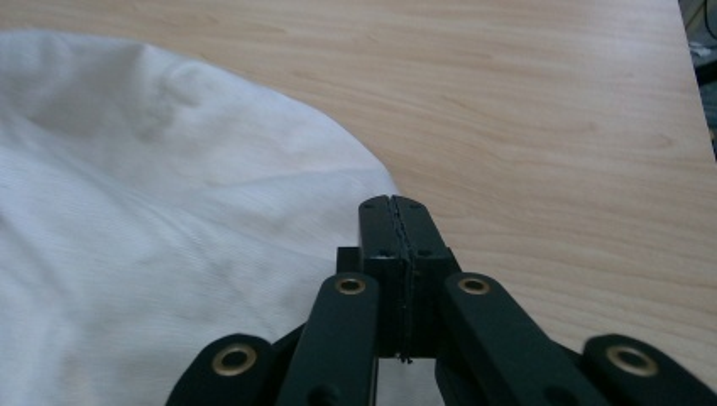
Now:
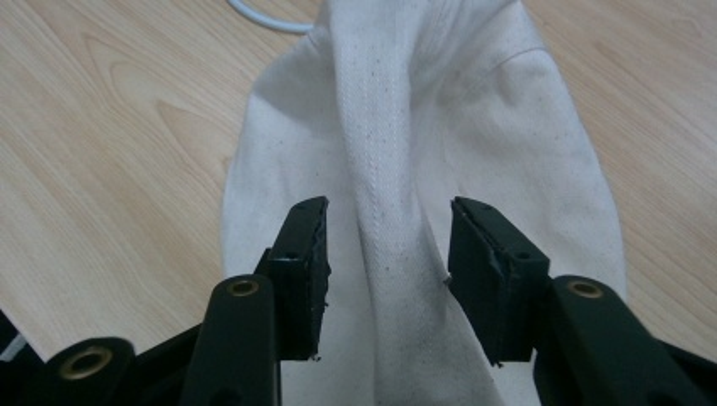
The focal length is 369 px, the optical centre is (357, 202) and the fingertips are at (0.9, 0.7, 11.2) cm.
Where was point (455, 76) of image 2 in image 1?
[136, 114]
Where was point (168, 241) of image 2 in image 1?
out of view
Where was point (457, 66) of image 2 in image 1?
[131, 106]
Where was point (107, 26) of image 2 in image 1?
out of view
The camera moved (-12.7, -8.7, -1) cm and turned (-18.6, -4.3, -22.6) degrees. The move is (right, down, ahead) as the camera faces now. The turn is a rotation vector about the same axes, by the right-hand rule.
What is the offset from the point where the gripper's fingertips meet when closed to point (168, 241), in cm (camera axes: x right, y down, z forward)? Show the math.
Match in image 1: out of view, so can't triangulate
Depth by eye ≈ 19.7 cm
Right of the camera = (x − centre x) × depth ÷ focal length = (168 − 357) × 19.7 ÷ 369 = -10.1 cm
Down from the camera = (y − centre y) × depth ÷ focal length = (241 − 202) × 19.7 ÷ 369 = 2.1 cm
Offset = (right, down, depth) − fingertips = (-10.1, 2.1, 19.7) − (0.9, 0.7, 11.2) = (-11.0, 1.4, 8.5) cm
Between the fingers? no
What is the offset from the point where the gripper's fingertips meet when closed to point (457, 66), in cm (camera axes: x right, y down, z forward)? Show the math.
Match in image 1: (131, 106)
Lens distortion: small
With the camera's turn undone = (131, 106) rotated by (18.6, 4.3, 22.6) degrees = (214, -122)
Shift in x = 214 − 457 = -243 px
Pixels from centre = 214 − 357 = -143 px
Depth = (focal length × move right − pixels from centre × move ahead) ÷ shift = (369 × (-12.7) − (-143) × (-1)) ÷ (-243) = (-4686.3 − 143) ÷ (-243) = -4829.3 ÷ (-243) = 19.9 cm
Right of the camera = (x − centre x) × depth ÷ focal length = (457 − 357) × 19.9 ÷ 369 = 5.4 cm
Down from the camera = (y − centre y) × depth ÷ focal length = (66 − 202) × 19.9 ÷ 369 = -7.3 cm
Offset = (right, down, depth) − fingertips = (5.4, -7.3, 19.9) − (0.9, 0.7, 11.2) = (4.5, -8.0, 8.7) cm
Between the fingers? no
